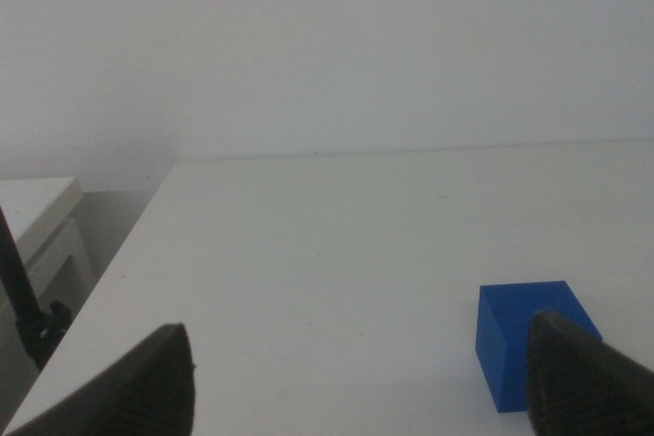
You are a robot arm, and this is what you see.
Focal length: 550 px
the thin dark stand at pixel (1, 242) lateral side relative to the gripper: left
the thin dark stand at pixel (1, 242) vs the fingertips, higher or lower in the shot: higher
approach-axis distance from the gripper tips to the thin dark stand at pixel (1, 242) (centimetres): 30.5
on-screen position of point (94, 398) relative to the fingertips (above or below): below
